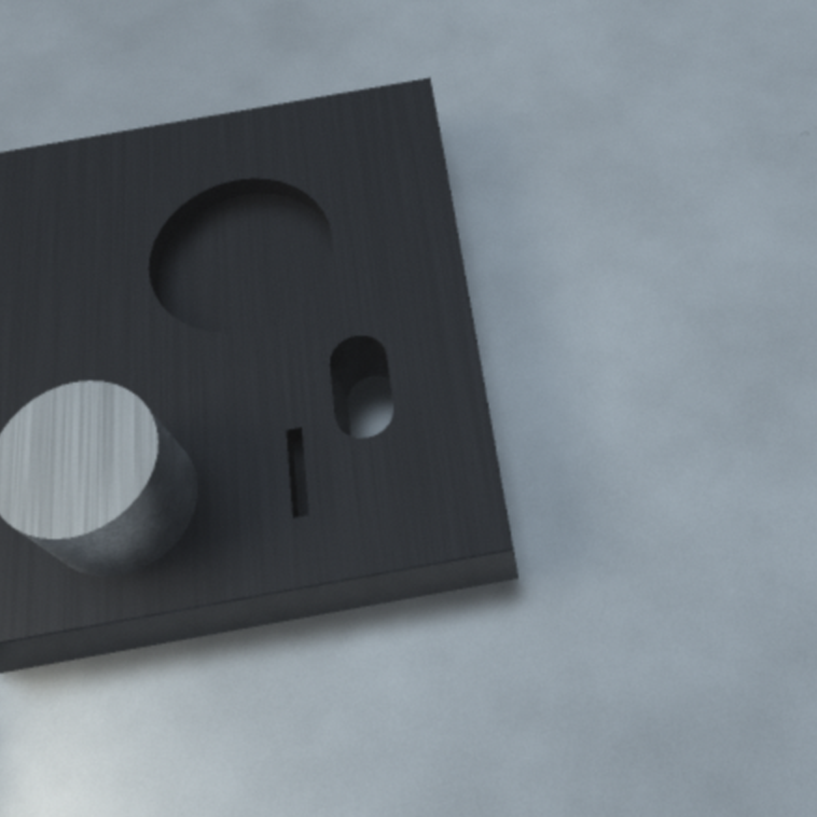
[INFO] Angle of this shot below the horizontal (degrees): 62°
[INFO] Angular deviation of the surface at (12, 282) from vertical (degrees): 90°
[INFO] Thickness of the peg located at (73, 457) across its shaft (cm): 4.1 cm
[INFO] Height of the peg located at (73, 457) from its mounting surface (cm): 2.9 cm
